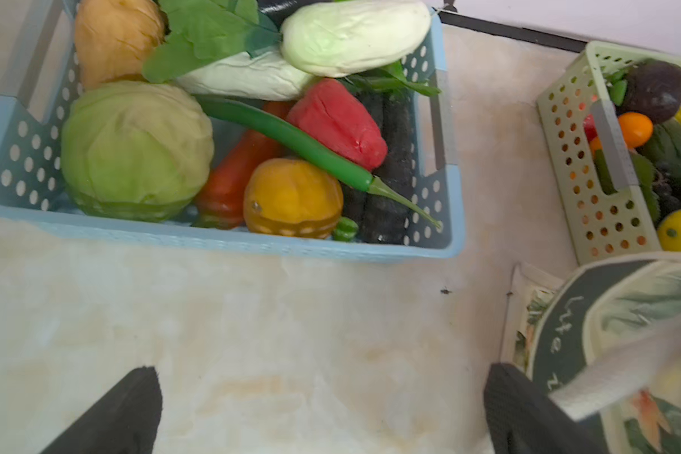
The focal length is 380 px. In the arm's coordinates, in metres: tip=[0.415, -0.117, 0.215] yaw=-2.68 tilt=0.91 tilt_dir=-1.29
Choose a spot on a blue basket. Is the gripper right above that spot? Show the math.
Blue basket: at (30, 147)
Spot straight below the gripper: (251, 369)
Offset right in the picture: about -0.149 m
Offset up in the picture: about 0.119 m
Picture right, in the arm's axes = (cos(yaw), sin(yaw)) = (cos(-2.68), sin(-2.68)) = (-0.895, -0.445)
Picture up, in the arm's axes = (-sin(yaw), cos(yaw)) = (0.445, -0.895)
Move = offset right * picture right + offset up * picture up = -0.149 * (-0.895, -0.445) + 0.119 * (0.445, -0.895) = (0.186, -0.040) m
Target = tip + move = (0.415, -0.117) + (0.186, -0.040) = (0.601, -0.157) m
Length of the move = sqrt(0.186^2 + (-0.040)^2) = 0.190 m
Lined up (within 0.02 m)? 0.190 >= 0.02, so no
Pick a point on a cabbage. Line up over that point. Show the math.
Cabbage: at (134, 149)
Spot straight below the gripper: (251, 369)
Offset right in the picture: about -0.083 m
Offset up in the picture: about 0.112 m
Picture right, in the arm's axes = (cos(yaw), sin(yaw)) = (cos(-2.68), sin(-2.68)) = (-0.895, -0.445)
Picture up, in the arm's axes = (-sin(yaw), cos(yaw)) = (0.445, -0.895)
Move = offset right * picture right + offset up * picture up = -0.083 * (-0.895, -0.445) + 0.112 * (0.445, -0.895) = (0.124, -0.063) m
Target = tip + move = (0.415, -0.117) + (0.124, -0.063) = (0.539, -0.180) m
Length of the move = sqrt(0.124^2 + (-0.063)^2) = 0.139 m
Lined up before moving (within 0.02 m)? 0.139 >= 0.02, so no
